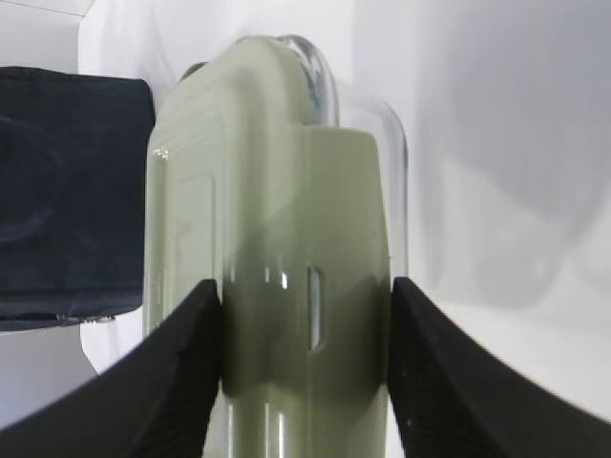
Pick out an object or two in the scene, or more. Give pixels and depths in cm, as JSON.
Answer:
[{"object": "lunch box", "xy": [266, 190], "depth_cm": 10.6}, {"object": "bag", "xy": [67, 190], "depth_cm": 40.7}]

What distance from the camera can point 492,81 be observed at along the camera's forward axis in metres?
0.174

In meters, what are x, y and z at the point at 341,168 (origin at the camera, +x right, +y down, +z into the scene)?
(0.007, -0.009, 0.102)

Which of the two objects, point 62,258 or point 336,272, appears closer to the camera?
point 336,272

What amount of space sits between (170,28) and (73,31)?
585 millimetres

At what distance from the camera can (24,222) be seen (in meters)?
0.385

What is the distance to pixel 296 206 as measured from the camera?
0.101 meters

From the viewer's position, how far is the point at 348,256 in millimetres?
102

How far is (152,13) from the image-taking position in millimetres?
505

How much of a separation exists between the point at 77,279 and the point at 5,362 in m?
0.642

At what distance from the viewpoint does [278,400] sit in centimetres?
10.3

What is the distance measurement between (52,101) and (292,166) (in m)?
0.423

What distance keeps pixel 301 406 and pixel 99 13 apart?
0.774 metres

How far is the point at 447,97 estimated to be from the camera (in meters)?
0.190

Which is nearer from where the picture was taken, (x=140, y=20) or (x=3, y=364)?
(x=140, y=20)

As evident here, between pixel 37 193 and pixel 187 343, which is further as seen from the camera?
pixel 37 193

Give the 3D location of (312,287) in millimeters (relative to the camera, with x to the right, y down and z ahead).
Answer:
(1, 16, 100)

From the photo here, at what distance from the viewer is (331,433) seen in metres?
0.102
